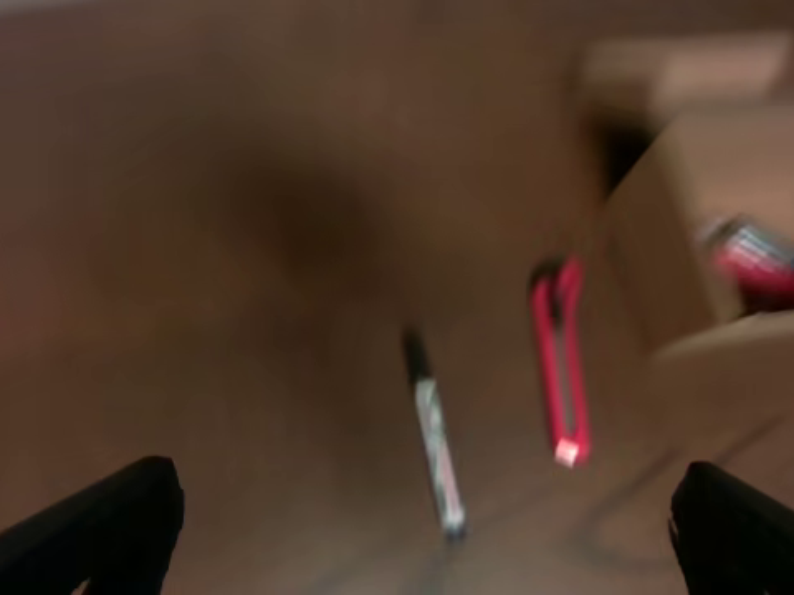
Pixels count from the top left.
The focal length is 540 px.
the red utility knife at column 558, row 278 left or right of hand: right
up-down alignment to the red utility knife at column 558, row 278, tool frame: 0.104 m down
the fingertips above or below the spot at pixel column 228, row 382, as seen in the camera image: below
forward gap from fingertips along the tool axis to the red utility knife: 0.325 m
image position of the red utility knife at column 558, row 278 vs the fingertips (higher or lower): higher
